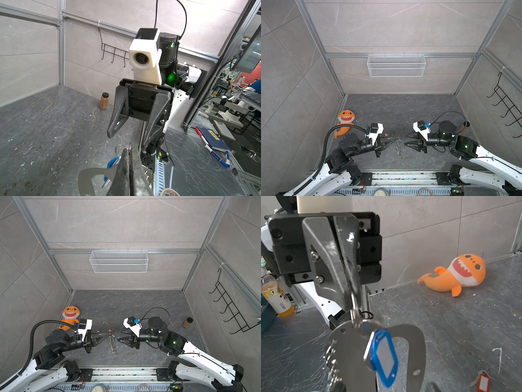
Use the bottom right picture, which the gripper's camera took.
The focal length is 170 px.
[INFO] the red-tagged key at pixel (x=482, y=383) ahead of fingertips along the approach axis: 0.193 m
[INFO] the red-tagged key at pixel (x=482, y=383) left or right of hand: Right
